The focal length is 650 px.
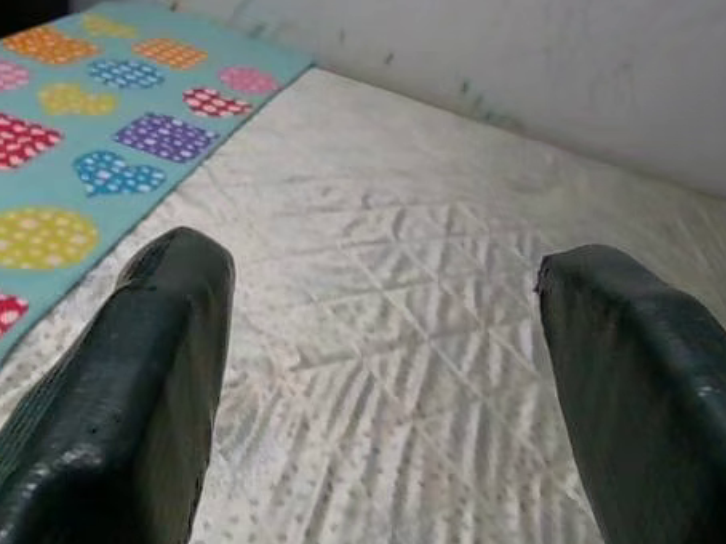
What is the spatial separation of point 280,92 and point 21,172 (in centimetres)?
58.3

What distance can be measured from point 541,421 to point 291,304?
11.72 inches

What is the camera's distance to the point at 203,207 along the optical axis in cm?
86.6

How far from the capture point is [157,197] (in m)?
0.85

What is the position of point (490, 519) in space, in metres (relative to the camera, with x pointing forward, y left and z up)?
(0.585, -0.110, -0.214)

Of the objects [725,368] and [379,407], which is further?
[379,407]

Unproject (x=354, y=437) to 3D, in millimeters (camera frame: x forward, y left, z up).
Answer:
(615, 8, -153)

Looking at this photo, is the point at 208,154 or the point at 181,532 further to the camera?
the point at 208,154

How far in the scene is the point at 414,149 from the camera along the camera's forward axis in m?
1.22

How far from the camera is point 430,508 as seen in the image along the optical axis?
22.67 inches

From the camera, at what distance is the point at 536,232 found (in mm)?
1071

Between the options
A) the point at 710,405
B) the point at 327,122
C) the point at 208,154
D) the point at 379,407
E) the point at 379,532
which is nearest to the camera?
the point at 710,405

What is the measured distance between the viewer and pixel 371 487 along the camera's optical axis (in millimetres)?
575

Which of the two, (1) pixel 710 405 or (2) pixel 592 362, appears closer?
(1) pixel 710 405

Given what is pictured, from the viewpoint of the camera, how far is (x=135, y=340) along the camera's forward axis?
0.07m

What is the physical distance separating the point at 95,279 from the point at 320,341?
253mm

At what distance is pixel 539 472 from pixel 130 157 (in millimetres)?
668

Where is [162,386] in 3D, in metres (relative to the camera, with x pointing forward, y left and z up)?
(0.063, 0.019, -0.011)

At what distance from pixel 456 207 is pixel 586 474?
99.2 cm

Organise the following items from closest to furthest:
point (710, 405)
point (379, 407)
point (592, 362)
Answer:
1. point (710, 405)
2. point (592, 362)
3. point (379, 407)

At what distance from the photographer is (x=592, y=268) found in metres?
0.09

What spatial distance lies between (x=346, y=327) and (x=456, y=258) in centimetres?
25.8

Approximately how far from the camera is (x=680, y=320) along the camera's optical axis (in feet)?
0.24
